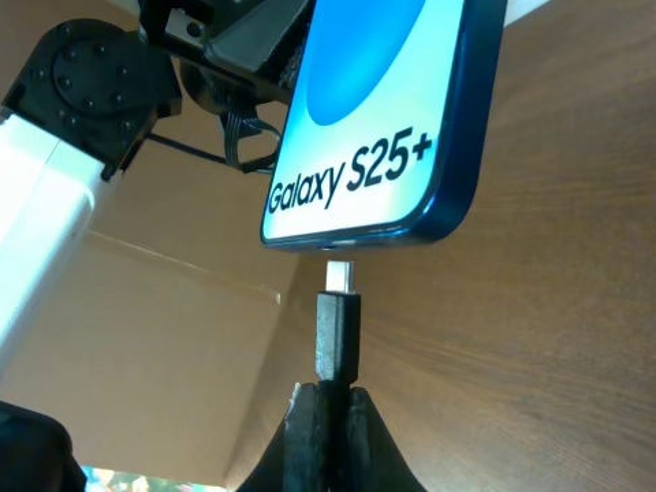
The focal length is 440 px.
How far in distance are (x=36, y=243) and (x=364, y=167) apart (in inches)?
8.80

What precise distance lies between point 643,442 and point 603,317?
3.25 inches

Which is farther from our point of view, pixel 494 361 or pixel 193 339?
pixel 193 339

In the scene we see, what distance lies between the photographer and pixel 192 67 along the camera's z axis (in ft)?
0.80

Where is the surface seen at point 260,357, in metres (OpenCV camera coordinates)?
(-0.142, 0.236, 0.945)

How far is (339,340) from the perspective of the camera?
0.303 ft

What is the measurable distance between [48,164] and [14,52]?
0.69 meters

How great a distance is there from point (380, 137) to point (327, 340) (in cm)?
4.3

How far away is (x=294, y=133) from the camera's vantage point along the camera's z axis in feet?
0.40

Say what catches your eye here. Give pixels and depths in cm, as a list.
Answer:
- charger (335, 332): 9.3 cm

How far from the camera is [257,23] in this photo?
0.16 meters

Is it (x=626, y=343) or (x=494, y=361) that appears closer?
(x=626, y=343)

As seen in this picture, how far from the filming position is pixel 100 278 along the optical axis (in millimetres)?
838

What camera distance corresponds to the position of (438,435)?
410mm

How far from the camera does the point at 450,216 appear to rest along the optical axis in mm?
66

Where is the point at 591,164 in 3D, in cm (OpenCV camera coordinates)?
(21.8, -6.8, 35.9)

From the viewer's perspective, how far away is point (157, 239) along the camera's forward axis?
86.4cm

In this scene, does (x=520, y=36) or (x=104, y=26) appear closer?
(x=104, y=26)
